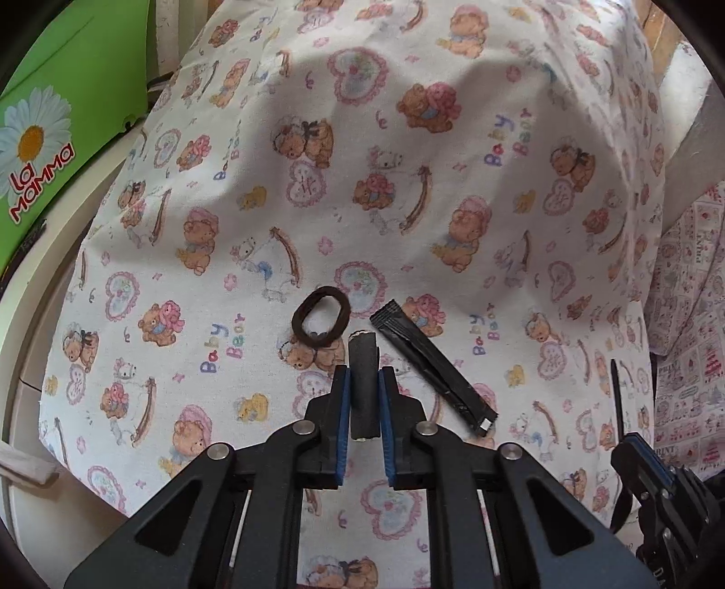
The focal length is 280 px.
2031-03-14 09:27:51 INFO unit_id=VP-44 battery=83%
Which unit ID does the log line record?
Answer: The log line records the unit ID VP-44.
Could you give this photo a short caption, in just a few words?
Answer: Gripper above teddy bear fabric
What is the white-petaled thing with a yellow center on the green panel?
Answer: It's a picture of a daisy.
nearer the camera? the point at <363, 390> or the surface at <151, 237>
Answer: point at <363, 390>
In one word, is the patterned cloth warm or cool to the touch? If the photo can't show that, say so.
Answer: Unknown
